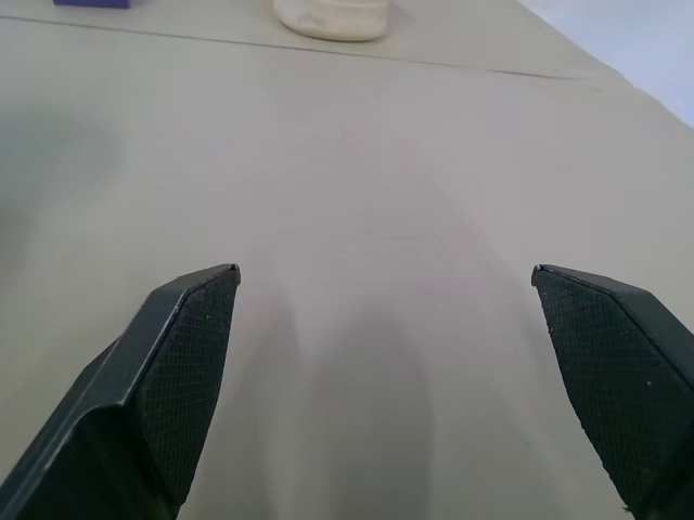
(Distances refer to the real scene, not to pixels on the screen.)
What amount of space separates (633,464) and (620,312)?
0.023 m

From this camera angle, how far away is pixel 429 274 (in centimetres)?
15.1

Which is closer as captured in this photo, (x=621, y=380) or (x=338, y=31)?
(x=621, y=380)

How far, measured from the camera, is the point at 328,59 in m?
0.280

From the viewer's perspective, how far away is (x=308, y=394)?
115 mm

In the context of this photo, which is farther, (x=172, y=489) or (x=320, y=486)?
(x=320, y=486)

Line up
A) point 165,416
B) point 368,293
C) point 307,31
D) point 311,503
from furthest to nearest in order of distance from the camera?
1. point 307,31
2. point 368,293
3. point 311,503
4. point 165,416

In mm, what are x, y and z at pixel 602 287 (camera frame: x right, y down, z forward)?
(47, 5, 77)

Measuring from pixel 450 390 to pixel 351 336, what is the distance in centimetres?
3.2

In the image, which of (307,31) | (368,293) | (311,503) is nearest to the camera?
(311,503)

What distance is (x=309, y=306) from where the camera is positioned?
135mm

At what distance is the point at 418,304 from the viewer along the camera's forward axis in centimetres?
14.1

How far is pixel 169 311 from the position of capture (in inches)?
2.73

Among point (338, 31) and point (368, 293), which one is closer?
point (368, 293)

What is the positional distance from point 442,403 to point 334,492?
38 mm

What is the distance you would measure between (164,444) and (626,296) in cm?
7.9

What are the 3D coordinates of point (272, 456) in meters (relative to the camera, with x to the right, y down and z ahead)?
(-0.017, 0.047, 0.102)

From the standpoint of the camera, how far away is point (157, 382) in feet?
0.202

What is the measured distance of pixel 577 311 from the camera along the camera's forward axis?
0.083m

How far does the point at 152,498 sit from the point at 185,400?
15mm

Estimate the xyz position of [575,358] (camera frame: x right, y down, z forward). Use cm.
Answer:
(4.6, 1.9, 8.3)

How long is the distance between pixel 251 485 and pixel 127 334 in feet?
0.172

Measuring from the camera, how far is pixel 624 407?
0.068m
